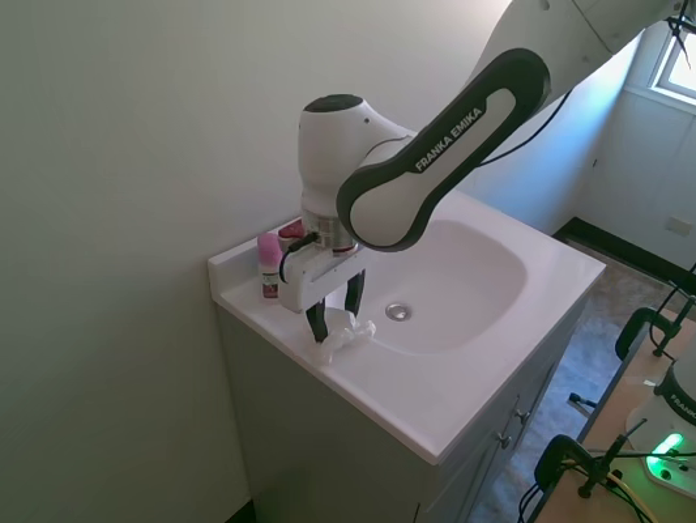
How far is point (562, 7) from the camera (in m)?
0.456
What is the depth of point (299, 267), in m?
0.641
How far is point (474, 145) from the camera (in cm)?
49.5
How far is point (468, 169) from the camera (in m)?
0.508
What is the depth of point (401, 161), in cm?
50.9
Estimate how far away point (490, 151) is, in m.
0.499
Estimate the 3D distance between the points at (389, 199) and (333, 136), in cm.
12.2
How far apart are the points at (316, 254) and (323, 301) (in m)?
0.089
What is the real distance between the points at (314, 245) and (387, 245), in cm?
15.4
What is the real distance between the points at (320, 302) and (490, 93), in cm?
37.4
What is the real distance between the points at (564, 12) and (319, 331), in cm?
50.6
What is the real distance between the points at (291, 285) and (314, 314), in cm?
9.0
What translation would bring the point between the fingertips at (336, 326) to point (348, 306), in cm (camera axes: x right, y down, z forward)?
1.6, -3.1, 1.6
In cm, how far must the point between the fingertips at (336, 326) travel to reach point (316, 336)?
4.3
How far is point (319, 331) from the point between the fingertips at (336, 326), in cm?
5.2
